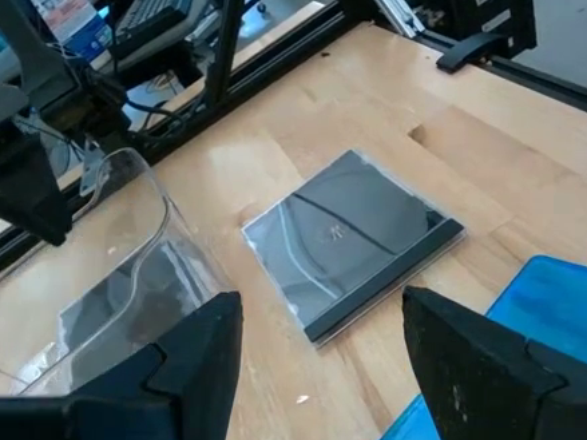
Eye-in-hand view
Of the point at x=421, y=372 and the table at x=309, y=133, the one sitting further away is the table at x=309, y=133.
